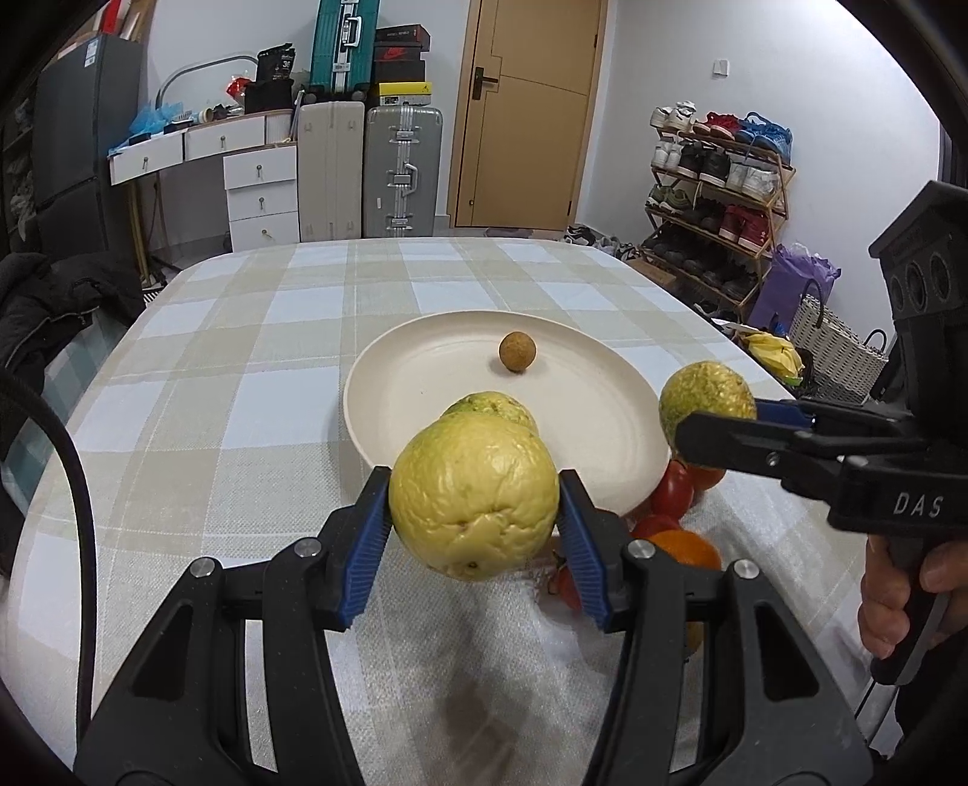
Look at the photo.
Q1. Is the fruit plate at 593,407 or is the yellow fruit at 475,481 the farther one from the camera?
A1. the fruit plate

